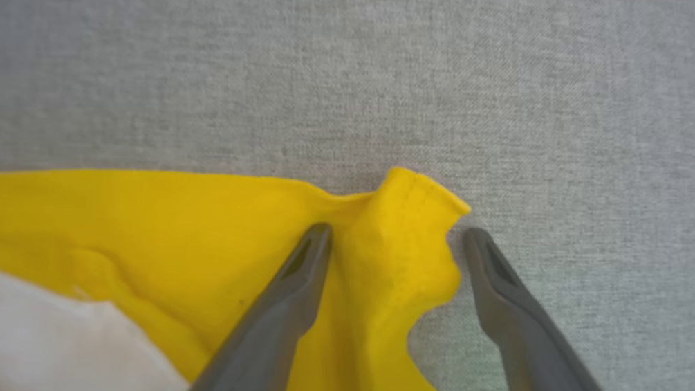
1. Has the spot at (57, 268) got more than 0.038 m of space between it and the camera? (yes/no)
Yes.
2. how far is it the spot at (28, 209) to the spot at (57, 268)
0.016 m.
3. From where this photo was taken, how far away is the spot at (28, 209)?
0.090 m.
